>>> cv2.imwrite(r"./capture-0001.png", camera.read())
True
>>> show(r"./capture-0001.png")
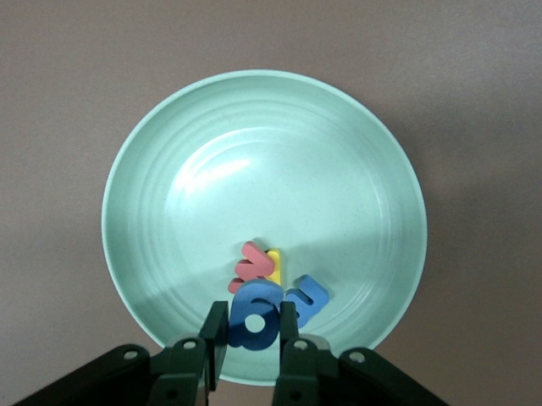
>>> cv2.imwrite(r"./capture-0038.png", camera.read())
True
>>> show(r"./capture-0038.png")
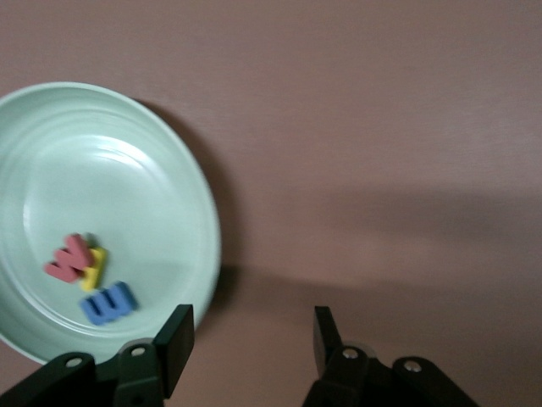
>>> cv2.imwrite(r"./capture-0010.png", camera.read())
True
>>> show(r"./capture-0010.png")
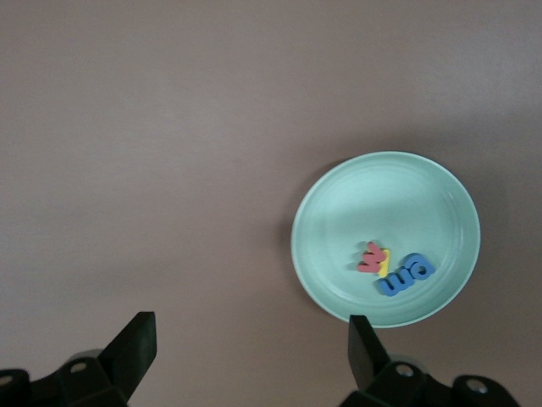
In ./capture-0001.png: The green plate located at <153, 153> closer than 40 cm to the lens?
Yes.
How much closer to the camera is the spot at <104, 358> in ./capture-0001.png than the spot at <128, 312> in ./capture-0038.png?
13.2 cm.
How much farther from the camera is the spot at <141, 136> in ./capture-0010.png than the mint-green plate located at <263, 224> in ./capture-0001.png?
15.2 cm.
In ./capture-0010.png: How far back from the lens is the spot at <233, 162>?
37.4 cm.
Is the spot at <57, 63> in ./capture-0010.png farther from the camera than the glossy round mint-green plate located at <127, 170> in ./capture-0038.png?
Yes.
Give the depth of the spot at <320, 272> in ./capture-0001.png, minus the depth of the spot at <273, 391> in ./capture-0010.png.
-20.6 cm.
